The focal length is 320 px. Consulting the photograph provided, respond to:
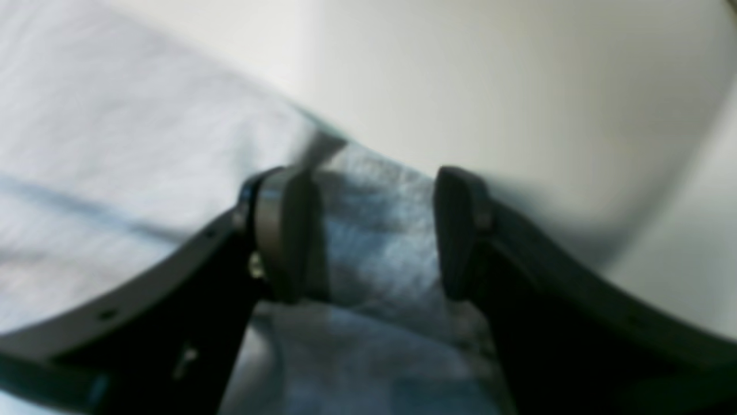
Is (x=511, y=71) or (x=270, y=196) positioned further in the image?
(x=511, y=71)

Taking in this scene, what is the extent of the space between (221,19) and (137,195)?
0.233ft

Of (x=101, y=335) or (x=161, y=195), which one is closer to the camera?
(x=101, y=335)

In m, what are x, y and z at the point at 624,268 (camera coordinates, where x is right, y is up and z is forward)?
(0.094, -0.022, 0.115)

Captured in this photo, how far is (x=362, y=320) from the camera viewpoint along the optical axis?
0.342ft

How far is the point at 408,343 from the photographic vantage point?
10.5cm

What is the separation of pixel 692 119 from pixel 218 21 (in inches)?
7.01

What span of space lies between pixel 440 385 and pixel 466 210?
64mm

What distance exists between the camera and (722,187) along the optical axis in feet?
0.38

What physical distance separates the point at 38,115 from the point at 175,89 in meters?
0.05

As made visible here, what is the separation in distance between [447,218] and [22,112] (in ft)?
0.51

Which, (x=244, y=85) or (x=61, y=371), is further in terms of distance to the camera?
(x=244, y=85)

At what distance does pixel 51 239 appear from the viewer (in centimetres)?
11.5

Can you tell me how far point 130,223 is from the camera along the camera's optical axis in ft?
0.38

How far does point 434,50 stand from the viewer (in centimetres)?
11.5

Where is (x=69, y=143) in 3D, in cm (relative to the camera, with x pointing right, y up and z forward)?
(-11.0, 2.4, 11.4)

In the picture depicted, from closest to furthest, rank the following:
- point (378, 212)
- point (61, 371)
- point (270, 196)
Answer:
point (61, 371), point (270, 196), point (378, 212)

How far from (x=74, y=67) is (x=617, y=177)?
0.20m

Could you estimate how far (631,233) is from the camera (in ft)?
0.38

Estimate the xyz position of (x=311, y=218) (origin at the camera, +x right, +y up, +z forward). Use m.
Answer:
(-0.021, -0.004, 0.113)

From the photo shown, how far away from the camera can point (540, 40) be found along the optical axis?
4.51 inches

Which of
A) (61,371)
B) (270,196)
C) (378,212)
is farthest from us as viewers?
(378,212)

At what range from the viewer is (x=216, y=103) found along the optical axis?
0.12 m
